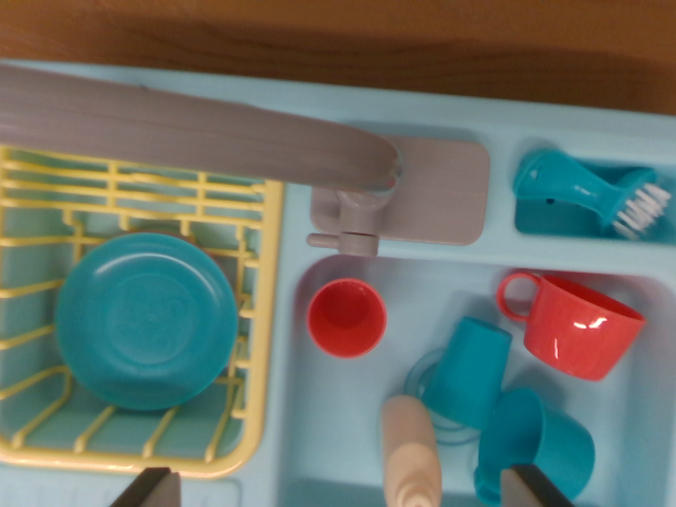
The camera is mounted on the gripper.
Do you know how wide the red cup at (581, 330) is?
0.048 meters
